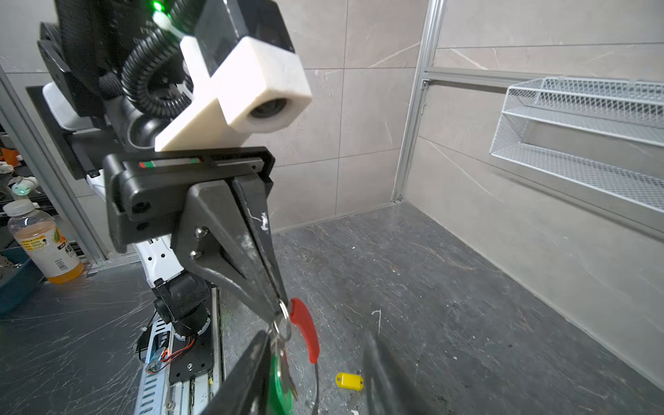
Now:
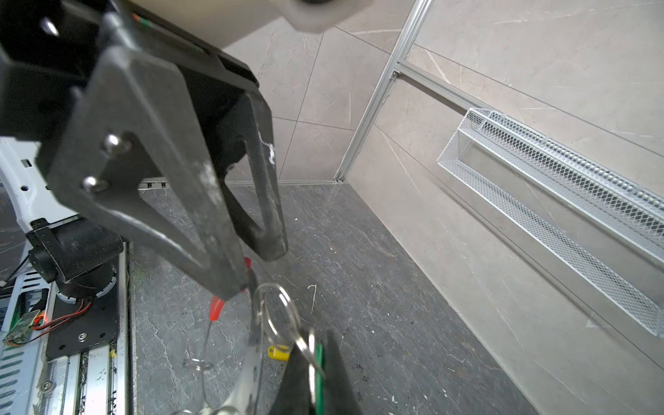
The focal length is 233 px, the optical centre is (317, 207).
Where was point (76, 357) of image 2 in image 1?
[187, 383]
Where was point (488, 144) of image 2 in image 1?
[546, 116]
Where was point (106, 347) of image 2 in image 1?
[205, 375]
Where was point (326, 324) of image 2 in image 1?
[396, 351]
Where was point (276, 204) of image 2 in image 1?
moved
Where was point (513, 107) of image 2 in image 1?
[573, 64]
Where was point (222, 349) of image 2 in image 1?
[294, 377]
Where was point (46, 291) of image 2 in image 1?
[168, 332]
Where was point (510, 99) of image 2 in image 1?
[567, 57]
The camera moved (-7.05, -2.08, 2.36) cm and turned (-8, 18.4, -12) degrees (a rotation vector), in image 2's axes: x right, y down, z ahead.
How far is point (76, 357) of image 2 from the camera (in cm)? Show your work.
Same point in image 1: (187, 383)
Lens distortion: small, but non-square pixels can throw off triangulation
Estimated depth ~ 31.5 cm
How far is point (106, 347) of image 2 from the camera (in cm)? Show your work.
Same point in image 1: (205, 375)
Lens distortion: small, but non-square pixels can throw off triangulation
Estimated depth ~ 33.4 cm
